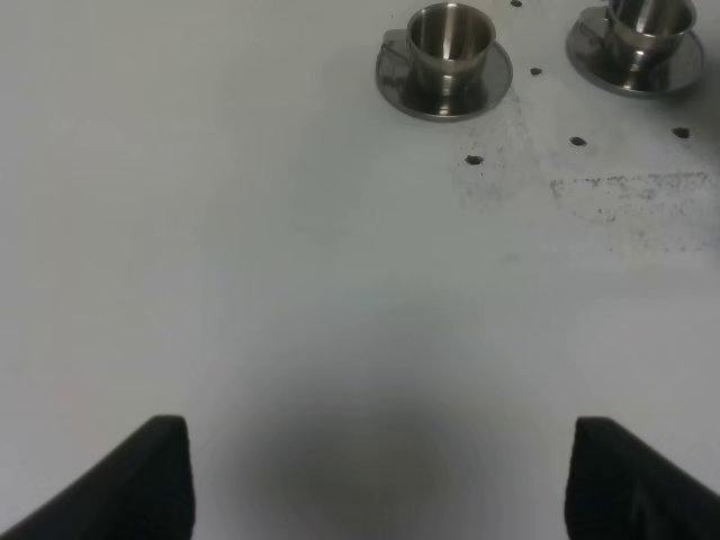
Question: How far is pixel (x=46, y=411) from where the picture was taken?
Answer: Around 34.4 centimeters

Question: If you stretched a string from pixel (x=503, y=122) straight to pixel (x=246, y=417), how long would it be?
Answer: Around 25.0 centimeters

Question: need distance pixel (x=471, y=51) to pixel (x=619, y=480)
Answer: Around 38.7 centimeters

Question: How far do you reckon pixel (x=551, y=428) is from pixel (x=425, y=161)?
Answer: Around 18.1 centimeters

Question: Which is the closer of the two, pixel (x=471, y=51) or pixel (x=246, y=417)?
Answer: Pixel (x=246, y=417)

